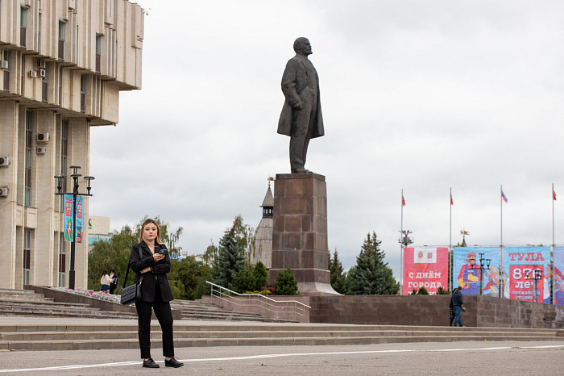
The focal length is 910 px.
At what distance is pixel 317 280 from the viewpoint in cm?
2861

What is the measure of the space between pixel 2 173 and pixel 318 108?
19581mm

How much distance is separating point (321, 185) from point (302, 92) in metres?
2.99

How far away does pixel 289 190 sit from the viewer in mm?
28609

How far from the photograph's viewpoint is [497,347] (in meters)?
16.2

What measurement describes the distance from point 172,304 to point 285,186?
5110 mm

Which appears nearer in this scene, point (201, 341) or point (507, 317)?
point (201, 341)

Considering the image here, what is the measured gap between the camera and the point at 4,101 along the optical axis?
42.3 meters

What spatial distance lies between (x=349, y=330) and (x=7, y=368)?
34.8 ft

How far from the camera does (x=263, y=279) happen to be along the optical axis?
30.4 meters

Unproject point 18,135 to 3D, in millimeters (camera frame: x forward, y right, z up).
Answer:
(44094, -12679, 2505)

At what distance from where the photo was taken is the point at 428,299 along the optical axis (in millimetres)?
27438

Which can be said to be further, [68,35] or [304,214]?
[68,35]

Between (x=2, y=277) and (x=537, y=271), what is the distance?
3493 cm

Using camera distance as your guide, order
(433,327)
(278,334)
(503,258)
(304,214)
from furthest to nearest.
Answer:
(503,258) > (304,214) > (433,327) > (278,334)

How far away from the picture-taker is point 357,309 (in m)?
27.8

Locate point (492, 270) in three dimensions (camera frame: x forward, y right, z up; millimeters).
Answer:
(65188, 15013, -5885)

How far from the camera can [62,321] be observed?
55.9ft

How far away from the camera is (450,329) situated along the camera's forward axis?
869 inches

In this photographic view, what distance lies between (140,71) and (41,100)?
799 centimetres

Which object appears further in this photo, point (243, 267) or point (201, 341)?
point (243, 267)

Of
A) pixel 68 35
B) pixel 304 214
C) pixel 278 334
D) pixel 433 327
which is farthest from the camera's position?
pixel 68 35

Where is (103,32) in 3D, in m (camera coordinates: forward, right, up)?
(46.28, -9.03, 7.85)
